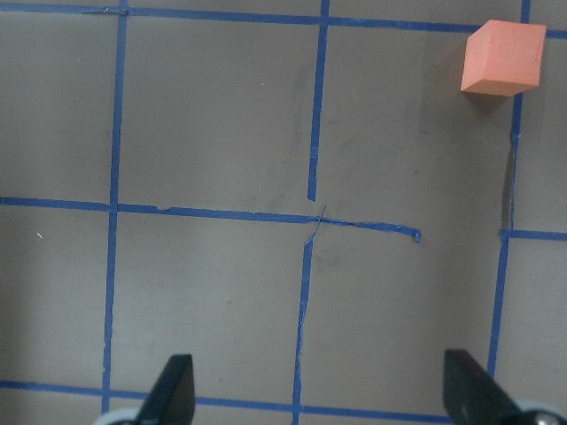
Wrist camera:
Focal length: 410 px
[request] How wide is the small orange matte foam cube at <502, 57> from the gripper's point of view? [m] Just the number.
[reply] 0.079
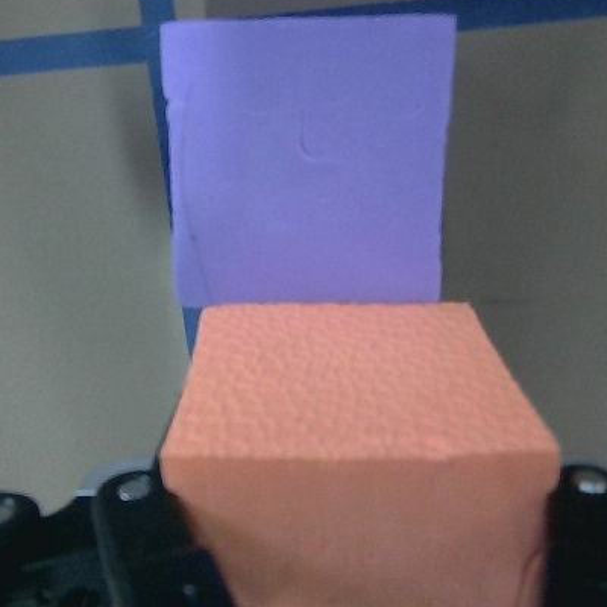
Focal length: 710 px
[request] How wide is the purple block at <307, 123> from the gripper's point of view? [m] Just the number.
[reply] 0.056
